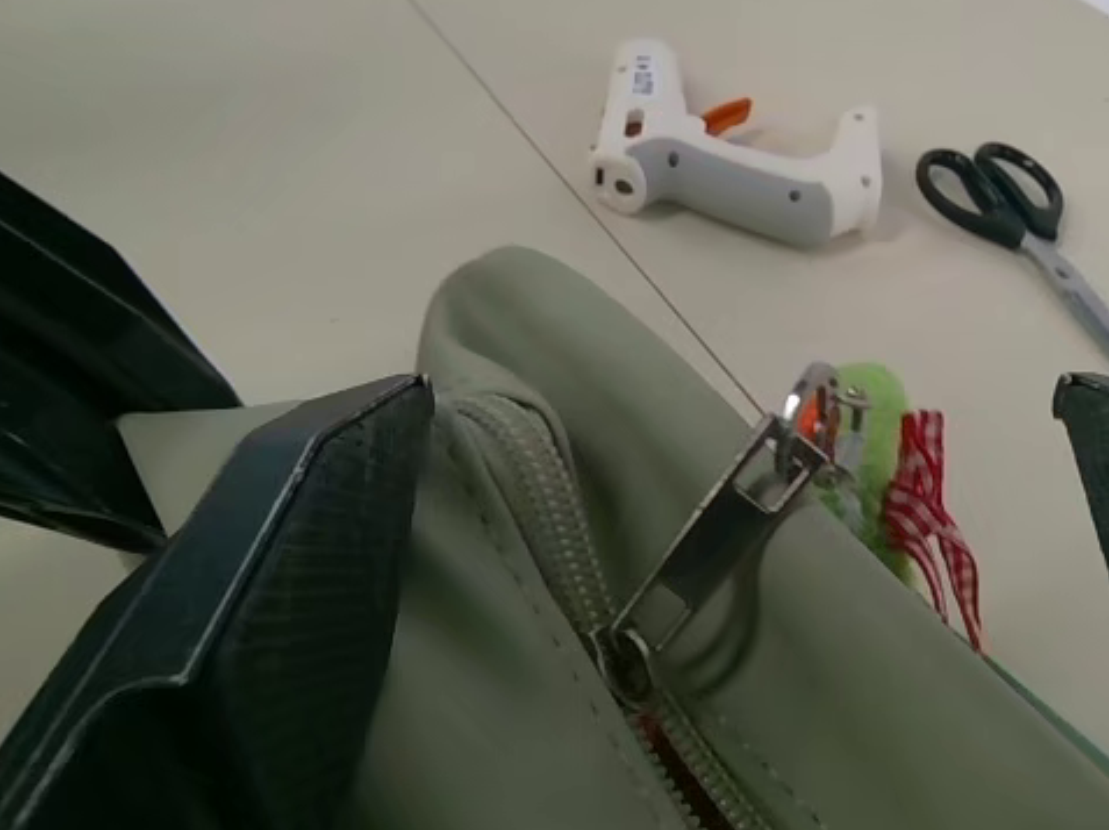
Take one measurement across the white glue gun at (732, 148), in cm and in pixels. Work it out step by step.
Real size ≈ 12.4 cm
Endpoints: (603, 118), (879, 183)
Apparent size = sqrt((879 - 603)^2 + (183 - 118)^2) = 284 px
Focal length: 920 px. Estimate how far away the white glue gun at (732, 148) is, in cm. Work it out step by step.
Depth = focal length * real size / apparent size = 920 * 12.4 / 284 = 40.2 cm
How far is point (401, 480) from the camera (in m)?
0.092
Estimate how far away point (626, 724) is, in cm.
9.7
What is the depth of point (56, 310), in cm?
11.7
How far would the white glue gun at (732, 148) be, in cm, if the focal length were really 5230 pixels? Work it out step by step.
Depth = focal length * real size / apparent size = 5230 * 12.4 / 284 = 228.4 cm
